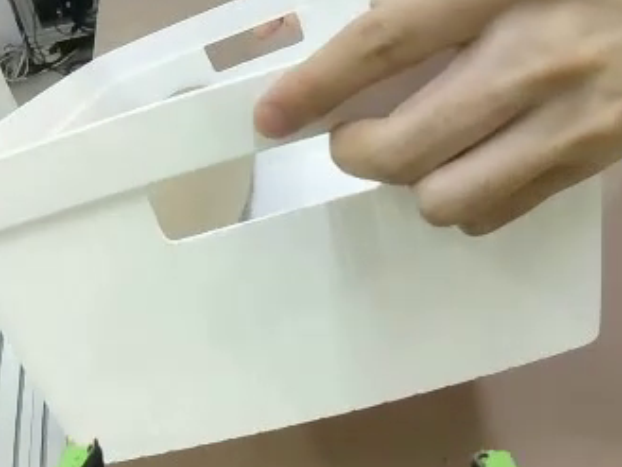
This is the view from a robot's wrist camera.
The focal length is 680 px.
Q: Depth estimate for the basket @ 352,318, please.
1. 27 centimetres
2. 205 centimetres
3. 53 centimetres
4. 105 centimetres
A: 1. 27 centimetres
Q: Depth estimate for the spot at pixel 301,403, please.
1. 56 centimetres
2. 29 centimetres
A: 2. 29 centimetres
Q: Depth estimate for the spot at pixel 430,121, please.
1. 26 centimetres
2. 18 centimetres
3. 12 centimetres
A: 2. 18 centimetres
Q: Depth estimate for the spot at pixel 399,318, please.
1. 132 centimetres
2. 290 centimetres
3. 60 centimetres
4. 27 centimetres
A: 4. 27 centimetres
